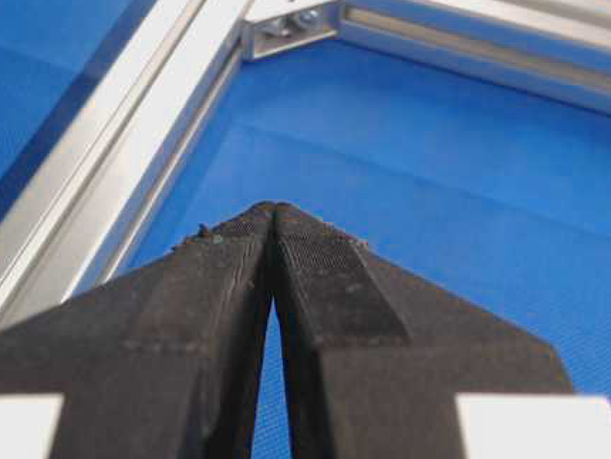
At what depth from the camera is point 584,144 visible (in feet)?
1.035

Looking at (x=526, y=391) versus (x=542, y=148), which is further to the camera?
(x=542, y=148)

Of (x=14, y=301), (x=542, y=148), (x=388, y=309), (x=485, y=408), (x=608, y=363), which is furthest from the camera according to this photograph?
(x=542, y=148)

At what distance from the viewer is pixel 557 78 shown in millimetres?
318

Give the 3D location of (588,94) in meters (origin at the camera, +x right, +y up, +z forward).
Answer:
(0.099, 0.047, 0.320)

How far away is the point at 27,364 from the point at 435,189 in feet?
0.754

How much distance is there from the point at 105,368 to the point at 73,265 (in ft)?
0.528

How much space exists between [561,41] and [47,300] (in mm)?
193

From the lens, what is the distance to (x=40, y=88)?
0.299m

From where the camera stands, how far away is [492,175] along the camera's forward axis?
29.9 cm

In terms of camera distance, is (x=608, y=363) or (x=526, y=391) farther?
(x=608, y=363)

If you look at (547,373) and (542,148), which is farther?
(542,148)

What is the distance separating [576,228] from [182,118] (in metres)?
0.129

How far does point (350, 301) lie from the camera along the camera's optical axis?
0.305 ft

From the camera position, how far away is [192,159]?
287mm

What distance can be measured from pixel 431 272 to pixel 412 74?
0.281 ft

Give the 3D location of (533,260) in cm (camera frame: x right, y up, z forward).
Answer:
(6.9, -0.9, 28.0)

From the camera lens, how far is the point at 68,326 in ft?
0.275

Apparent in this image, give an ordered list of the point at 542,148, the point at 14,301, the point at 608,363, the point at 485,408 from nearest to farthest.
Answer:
1. the point at 485,408
2. the point at 14,301
3. the point at 608,363
4. the point at 542,148

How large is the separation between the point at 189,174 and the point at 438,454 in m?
0.225

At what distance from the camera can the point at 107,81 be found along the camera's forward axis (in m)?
0.268

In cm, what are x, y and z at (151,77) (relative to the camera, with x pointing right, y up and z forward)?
(-4.8, 4.7, 27.7)

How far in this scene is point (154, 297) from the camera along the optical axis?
3.73 inches
